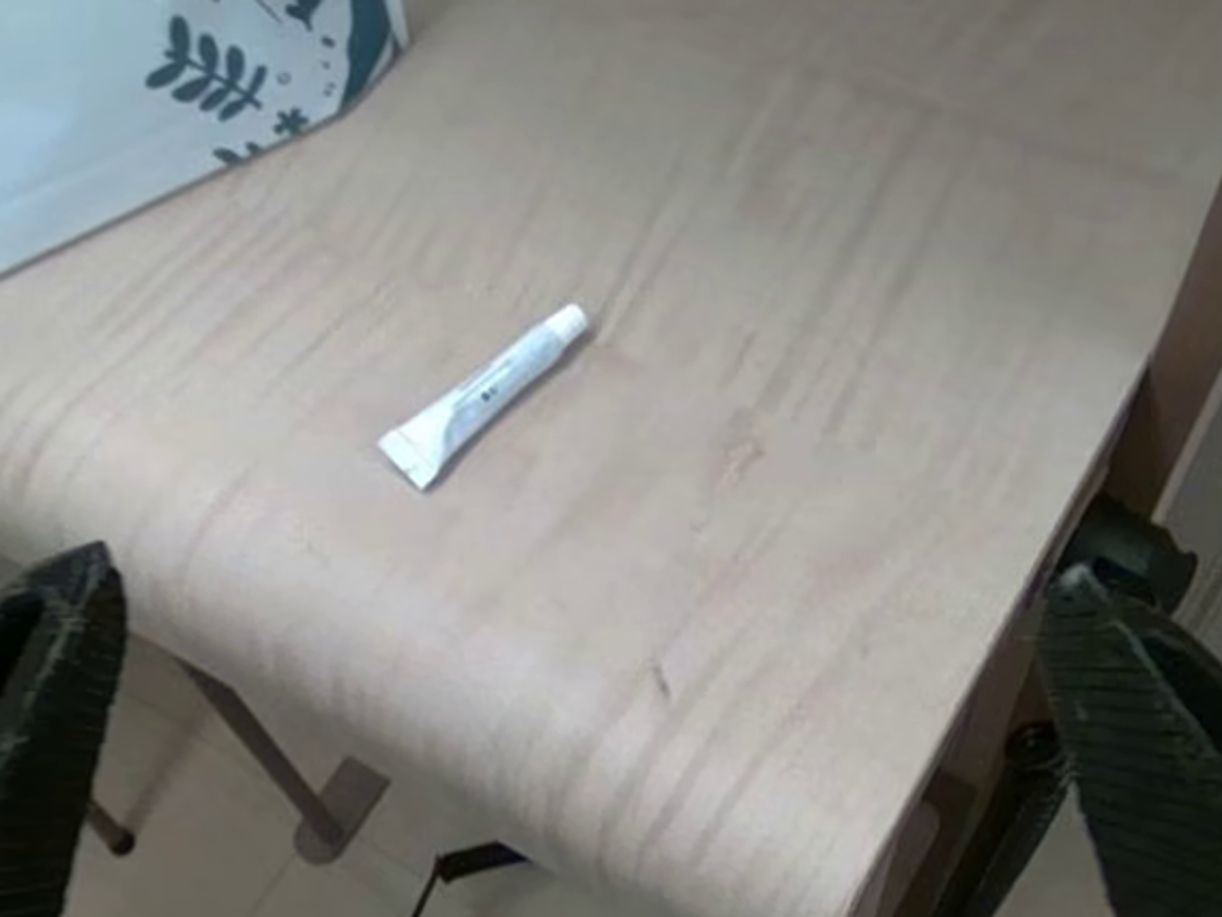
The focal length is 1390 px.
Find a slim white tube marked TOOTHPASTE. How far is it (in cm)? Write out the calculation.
Pixel: (430, 439)
Opposite edges: (398, 469), (564, 307)
Apparent span = sqrt((564 - 398)**2 + (469 - 307)**2) = 232 px
Physical span ~ 7.1 cm
Depth = focal length * physical span / apparent span = 1390 * 7.1 / 232 = 42.5 cm
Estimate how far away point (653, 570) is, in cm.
38.6
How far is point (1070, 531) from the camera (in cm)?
39.1
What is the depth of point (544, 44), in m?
0.491
